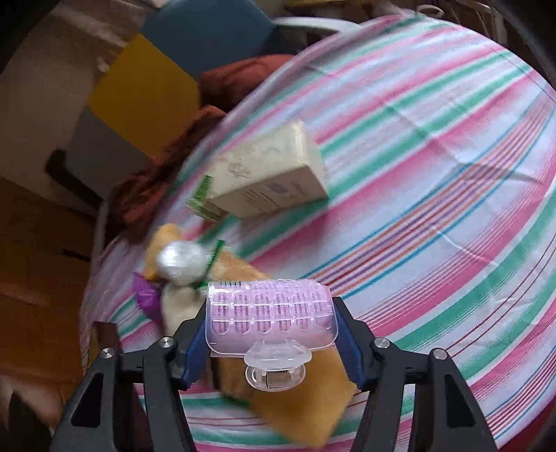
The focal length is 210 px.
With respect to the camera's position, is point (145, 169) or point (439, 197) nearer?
point (439, 197)

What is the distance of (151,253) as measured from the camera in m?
0.250

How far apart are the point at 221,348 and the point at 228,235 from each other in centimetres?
15.3

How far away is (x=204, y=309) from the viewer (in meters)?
0.100

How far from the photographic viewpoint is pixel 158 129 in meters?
0.694

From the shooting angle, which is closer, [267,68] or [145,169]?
[145,169]

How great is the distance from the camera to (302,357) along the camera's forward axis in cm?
8.4

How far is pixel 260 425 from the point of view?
0.139 meters

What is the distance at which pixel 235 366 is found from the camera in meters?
0.146

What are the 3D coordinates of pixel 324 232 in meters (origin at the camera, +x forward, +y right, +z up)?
(0.174, 0.042, 0.009)

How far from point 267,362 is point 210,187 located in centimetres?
16.0

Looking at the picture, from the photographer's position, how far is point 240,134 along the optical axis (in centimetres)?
27.5

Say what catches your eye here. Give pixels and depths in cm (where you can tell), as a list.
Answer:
- pink roller (269, 317): 9.6 cm
- yellow sponge (305, 400)

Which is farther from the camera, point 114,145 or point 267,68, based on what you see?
point 114,145

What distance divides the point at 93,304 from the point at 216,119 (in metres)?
0.681

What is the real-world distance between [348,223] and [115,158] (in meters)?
1.024

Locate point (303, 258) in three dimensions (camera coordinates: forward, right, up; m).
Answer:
(0.177, 0.025, -0.013)

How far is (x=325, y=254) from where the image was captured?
0.168m
